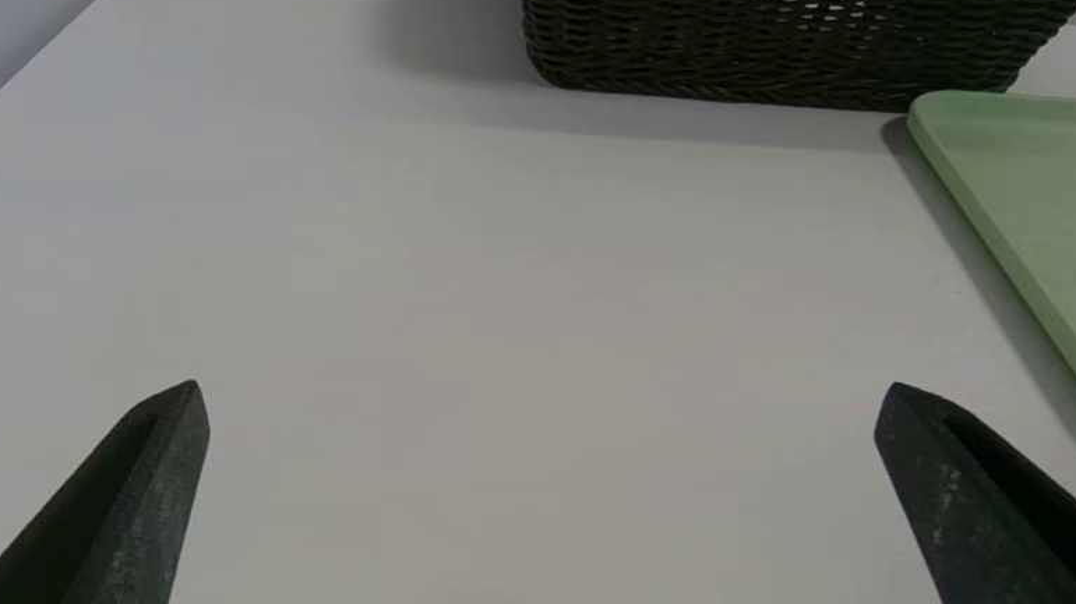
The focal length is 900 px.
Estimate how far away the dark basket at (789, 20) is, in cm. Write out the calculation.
Real size ≈ 24.4 cm
Edges: (525, 22), (1065, 22)
Size in the image = 1065 - 525 = 540 px
Depth = focal length * real size / size in the image = 900 * 24.4 / 540 = 40.7 cm
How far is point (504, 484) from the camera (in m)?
0.249
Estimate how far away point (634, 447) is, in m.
0.262
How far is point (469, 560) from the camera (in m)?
0.229
